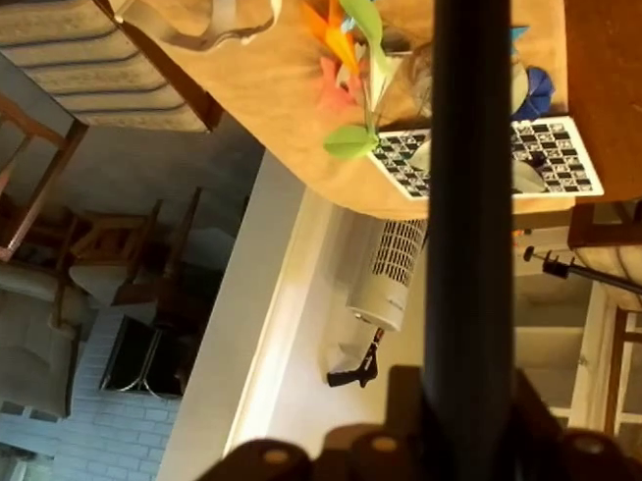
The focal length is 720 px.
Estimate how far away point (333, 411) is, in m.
2.055
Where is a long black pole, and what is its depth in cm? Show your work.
Pixel: (467, 360)
Opposite edges: (428, 255), (510, 255)
Span in the image = 510 − 428 = 82 px
Physical span ≈ 1.6 cm
Depth = focal length × physical span / span in the image = 720 × 1.6 / 82 = 14.0 cm
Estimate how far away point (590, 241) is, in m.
1.768
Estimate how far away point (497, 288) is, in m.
0.140
